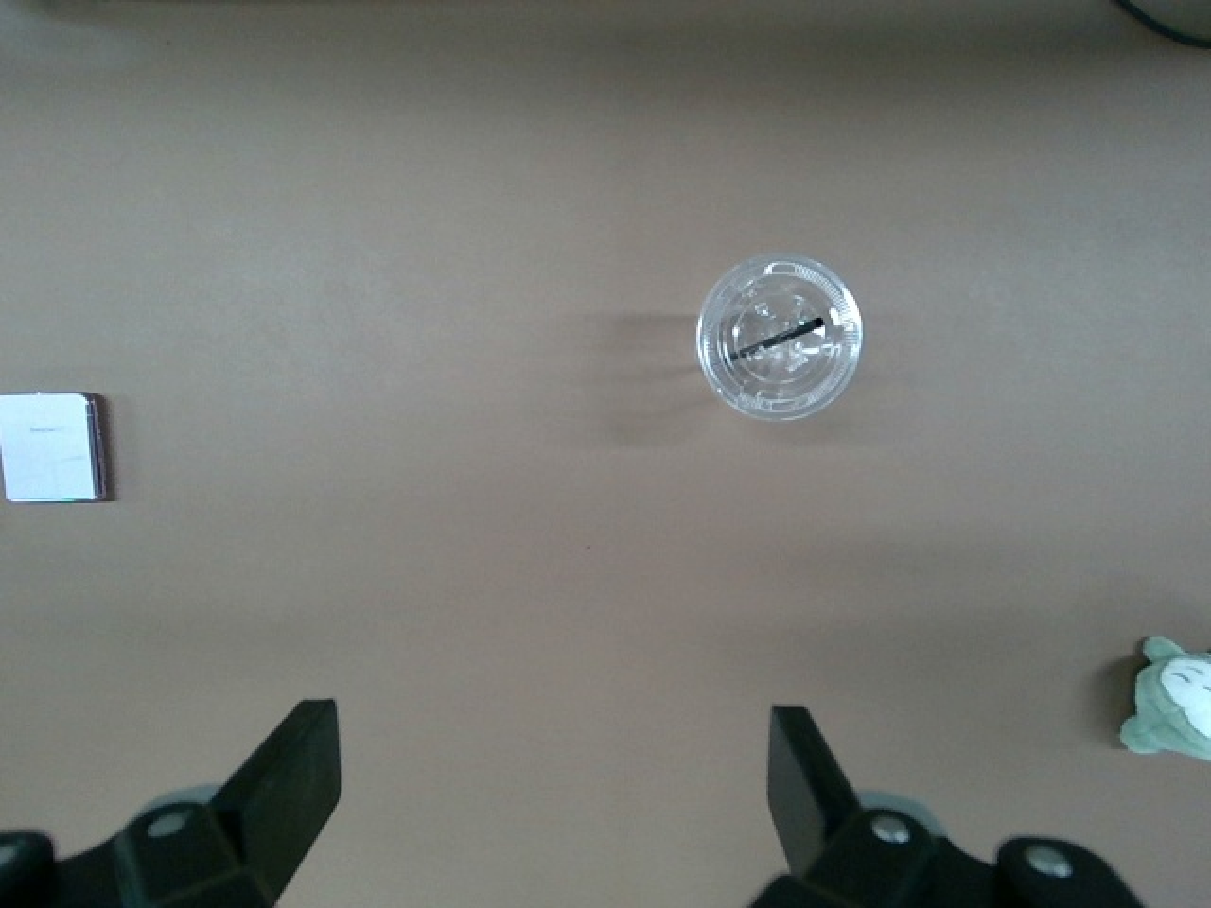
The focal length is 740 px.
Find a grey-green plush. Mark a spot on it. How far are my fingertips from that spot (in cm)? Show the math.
Where the fingertips would meet: at (562, 723), depth ≈ 16.4 cm
Grey-green plush: at (1168, 702), depth ≈ 54.6 cm
Forward = object depth − fingertip depth = 54.6 − 16.4 = 38.2 cm
Right of the fingertips ≈ 43.1 cm
Down from the fingertips ≈ 12.5 cm
Distance = √(forward² + right² + down²) = √(38.2² + 43.1² + 12.5²) = 58.9 cm
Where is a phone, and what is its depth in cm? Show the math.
Position in the image: (52, 447)
Edges: (53, 394), (53, 502)
Apparent size = 502 − 394 = 108 px
Actual size ≈ 8.5 cm
Depth = focal length × actual size / apparent size = 740 × 8.5 / 108 = 58.2 cm
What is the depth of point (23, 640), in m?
0.604
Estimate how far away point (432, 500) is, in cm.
58.9
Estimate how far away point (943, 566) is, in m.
0.589
